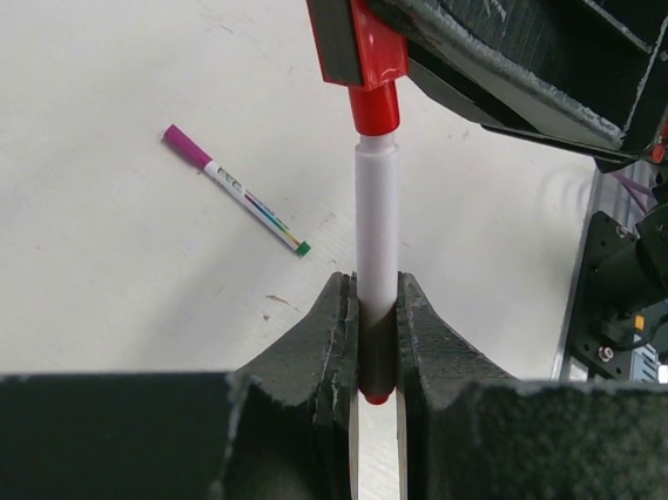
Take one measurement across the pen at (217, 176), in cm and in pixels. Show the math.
Actual size ≈ 13.7 cm
Edges: (167, 131), (306, 254)
Size in pixels = √((306 - 167)² + (254 - 131)²) = 186 px
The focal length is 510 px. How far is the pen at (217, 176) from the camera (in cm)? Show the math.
Distance = focal length × actual size / size in pixels = 510 × 13.7 / 186 = 37.6 cm
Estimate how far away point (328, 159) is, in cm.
44.6
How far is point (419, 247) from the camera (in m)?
0.444
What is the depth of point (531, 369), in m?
0.437
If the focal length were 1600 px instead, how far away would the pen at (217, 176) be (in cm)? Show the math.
Distance = focal length × actual size / size in pixels = 1600 × 13.7 / 186 = 117.8 cm
